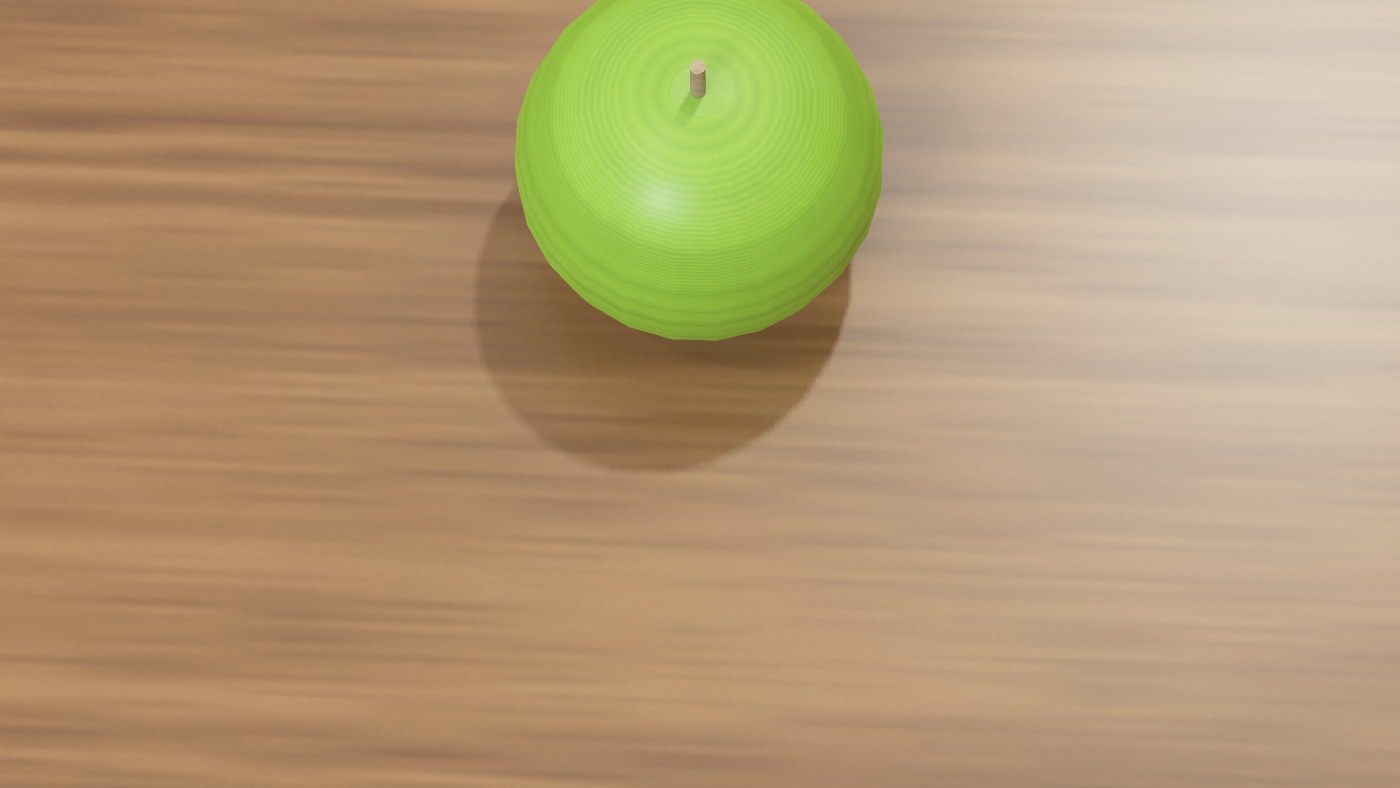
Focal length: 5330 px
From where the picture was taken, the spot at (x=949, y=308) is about 0.89 m away.
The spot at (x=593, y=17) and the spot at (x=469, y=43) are 0.05 m apart.
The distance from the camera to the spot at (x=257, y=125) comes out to 0.91 m.
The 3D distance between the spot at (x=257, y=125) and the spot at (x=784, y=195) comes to 0.11 m.
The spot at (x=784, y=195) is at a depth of 0.85 m.
